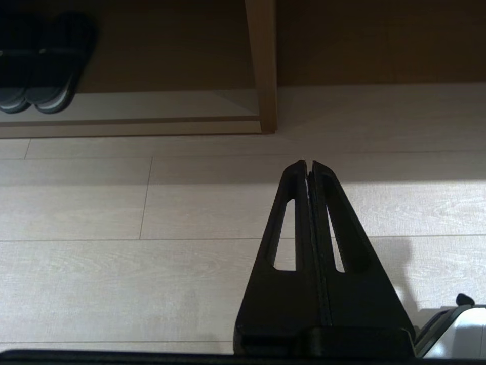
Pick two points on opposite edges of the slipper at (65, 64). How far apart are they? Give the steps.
Actual span ≈ 10.3 cm
Opposite edges: (39, 53), (82, 71)
Span in the image = sqrt((82 - 39)^2 + (71 - 53)^2) = 47 px
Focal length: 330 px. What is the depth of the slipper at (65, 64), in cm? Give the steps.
Distance from the camera = focal length * actual span / span in the image = 330 * 10.3 / 47 = 72.3 cm
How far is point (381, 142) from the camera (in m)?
0.771
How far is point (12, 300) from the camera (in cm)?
65.6
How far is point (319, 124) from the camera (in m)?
0.791
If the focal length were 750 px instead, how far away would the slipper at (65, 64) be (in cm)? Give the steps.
Distance from the camera = focal length * actual span / span in the image = 750 * 10.3 / 47 = 164.4 cm
